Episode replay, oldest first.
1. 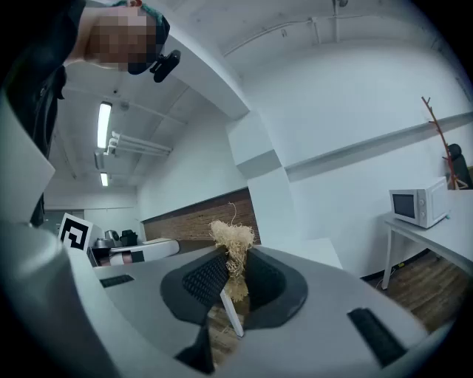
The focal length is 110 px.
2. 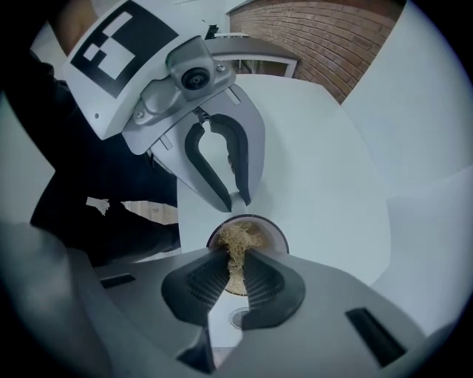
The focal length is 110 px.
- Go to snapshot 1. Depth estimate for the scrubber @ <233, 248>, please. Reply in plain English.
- Around 0.09 meters.
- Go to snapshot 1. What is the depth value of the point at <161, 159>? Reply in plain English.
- The depth is 2.36 meters.
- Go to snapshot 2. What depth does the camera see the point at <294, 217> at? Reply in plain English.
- The camera is 0.19 meters from the point at <294, 217>.
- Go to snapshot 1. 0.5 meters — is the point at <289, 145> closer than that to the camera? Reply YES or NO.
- NO
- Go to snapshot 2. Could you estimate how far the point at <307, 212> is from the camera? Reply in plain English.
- Somewhere near 0.19 meters.
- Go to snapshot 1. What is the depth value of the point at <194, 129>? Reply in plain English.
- Maybe 1.71 meters.
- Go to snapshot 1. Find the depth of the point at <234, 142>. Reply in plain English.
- Close to 1.06 meters.
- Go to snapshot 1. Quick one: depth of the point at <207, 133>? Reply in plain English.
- It's 1.54 meters away.
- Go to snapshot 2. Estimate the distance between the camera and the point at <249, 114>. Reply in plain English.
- 0.10 meters or so.
